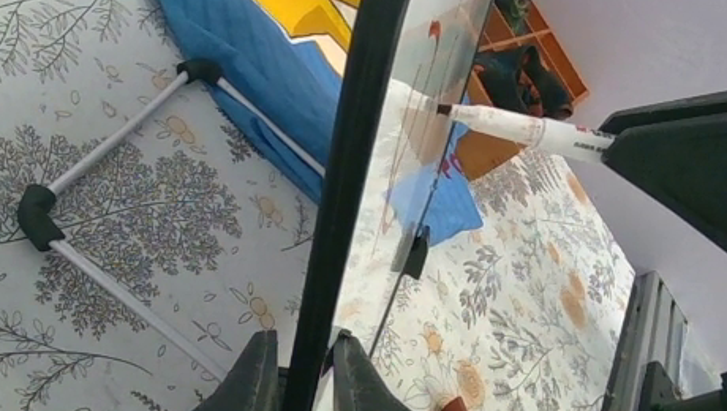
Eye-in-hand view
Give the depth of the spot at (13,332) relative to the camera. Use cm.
21.4
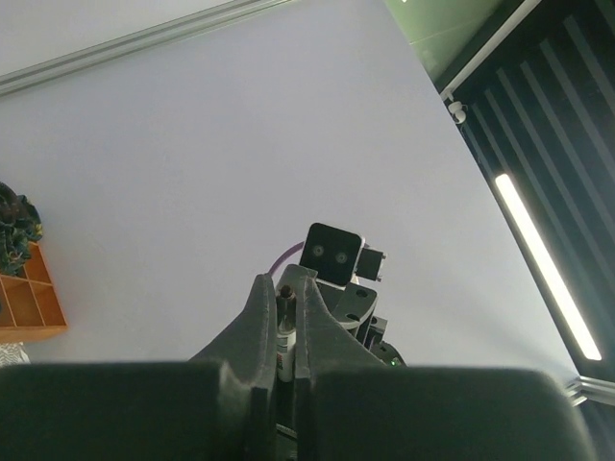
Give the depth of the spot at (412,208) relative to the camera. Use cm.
88.3
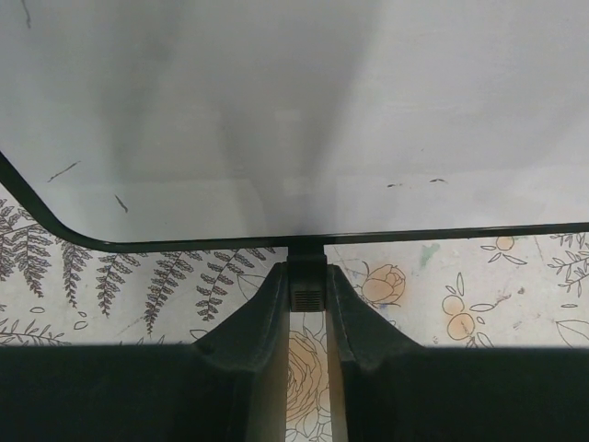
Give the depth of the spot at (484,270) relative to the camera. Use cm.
16.7
